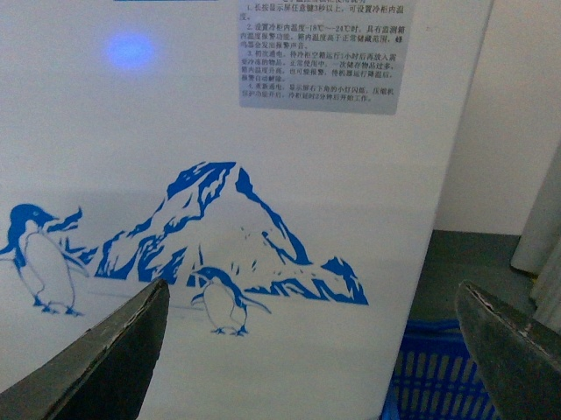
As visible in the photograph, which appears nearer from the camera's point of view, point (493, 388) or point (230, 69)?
point (493, 388)

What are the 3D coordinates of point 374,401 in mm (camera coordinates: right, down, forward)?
(97, 193, 356)

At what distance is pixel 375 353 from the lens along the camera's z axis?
0.323 metres

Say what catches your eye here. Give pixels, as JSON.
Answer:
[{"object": "blue basket", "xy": [437, 376]}]

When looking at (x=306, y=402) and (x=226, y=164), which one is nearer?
(x=226, y=164)

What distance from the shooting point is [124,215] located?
0.277m

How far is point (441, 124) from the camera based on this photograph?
219 millimetres

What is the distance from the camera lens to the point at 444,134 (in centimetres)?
22.1

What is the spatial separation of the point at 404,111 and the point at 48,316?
1.203 feet

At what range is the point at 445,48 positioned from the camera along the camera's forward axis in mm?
200

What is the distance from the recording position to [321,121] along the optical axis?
0.742 feet

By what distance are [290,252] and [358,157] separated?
0.093 metres

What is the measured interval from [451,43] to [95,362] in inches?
8.91

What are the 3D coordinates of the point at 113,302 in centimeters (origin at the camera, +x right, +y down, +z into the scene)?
(-15.5, 8.2, 32.1)

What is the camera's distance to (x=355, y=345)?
32.1 centimetres

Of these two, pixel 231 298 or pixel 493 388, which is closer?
pixel 493 388

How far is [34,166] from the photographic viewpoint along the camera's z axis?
0.264 metres

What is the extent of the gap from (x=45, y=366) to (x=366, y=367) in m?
0.318
